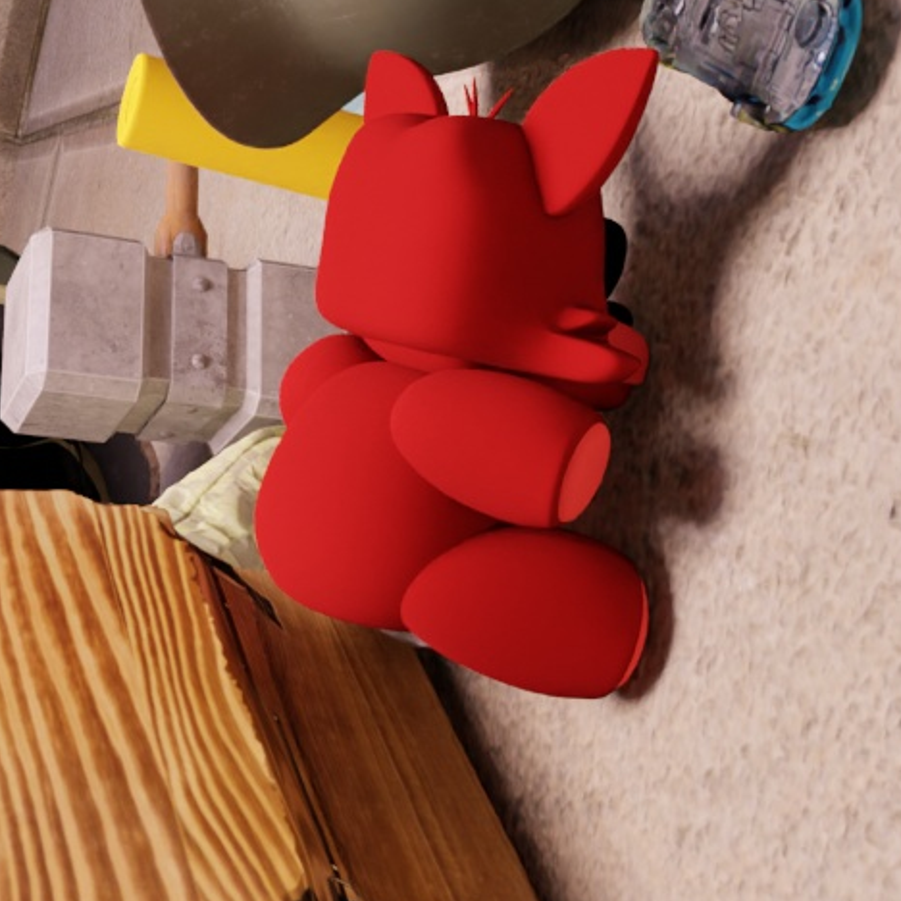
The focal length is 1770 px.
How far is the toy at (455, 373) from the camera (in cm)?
57.8
